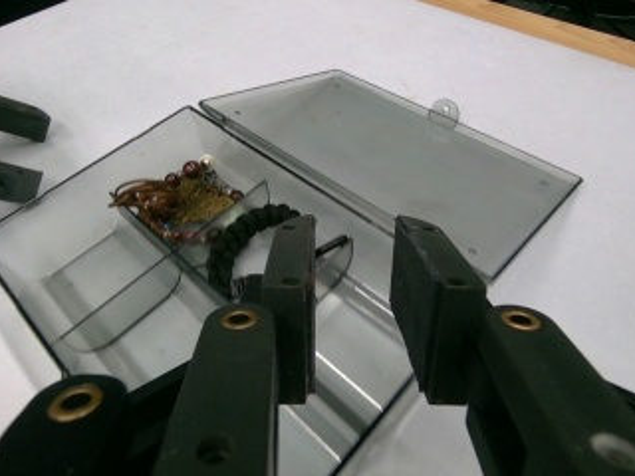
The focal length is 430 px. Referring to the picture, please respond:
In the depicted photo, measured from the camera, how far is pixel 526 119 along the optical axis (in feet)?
0.911

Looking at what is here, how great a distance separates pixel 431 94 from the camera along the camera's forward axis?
30.1 centimetres

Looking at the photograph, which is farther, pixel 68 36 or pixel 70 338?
pixel 68 36

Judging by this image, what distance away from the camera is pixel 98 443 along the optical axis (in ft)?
0.166

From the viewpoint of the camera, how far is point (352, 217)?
193 millimetres

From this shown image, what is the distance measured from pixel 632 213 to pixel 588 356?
93mm

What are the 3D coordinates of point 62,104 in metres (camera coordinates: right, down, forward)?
(-0.194, -0.102, 0.327)

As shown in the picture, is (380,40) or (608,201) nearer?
(608,201)

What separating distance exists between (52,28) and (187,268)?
348 mm

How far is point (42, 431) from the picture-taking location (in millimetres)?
52

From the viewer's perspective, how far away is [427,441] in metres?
0.168

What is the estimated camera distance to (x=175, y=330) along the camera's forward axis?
203 millimetres

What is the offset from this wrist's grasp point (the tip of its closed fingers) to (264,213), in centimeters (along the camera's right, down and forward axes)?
(-3.5, -1.9, 10.4)

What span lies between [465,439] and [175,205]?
0.564 ft

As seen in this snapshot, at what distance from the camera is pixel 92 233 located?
0.761 ft

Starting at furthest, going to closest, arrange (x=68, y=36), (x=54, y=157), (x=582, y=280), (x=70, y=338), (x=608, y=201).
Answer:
(x=68, y=36)
(x=54, y=157)
(x=608, y=201)
(x=582, y=280)
(x=70, y=338)

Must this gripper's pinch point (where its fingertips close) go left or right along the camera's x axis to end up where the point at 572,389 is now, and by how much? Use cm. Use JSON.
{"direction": "right", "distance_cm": 2.4}

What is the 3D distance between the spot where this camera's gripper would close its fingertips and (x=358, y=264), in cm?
10.4

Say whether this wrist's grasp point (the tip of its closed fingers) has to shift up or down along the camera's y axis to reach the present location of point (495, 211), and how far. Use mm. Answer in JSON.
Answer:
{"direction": "up", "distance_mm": 21}

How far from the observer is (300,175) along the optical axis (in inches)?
7.85

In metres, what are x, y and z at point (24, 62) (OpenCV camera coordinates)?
(-0.252, -0.151, 0.368)

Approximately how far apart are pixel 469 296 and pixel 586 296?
6.36 inches

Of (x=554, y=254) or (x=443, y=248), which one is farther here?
(x=554, y=254)

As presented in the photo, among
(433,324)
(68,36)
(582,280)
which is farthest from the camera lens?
(68,36)

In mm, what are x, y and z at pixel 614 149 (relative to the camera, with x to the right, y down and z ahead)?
(178, -53, 256)

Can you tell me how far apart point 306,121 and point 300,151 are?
0.030 meters

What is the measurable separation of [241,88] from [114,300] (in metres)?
0.196
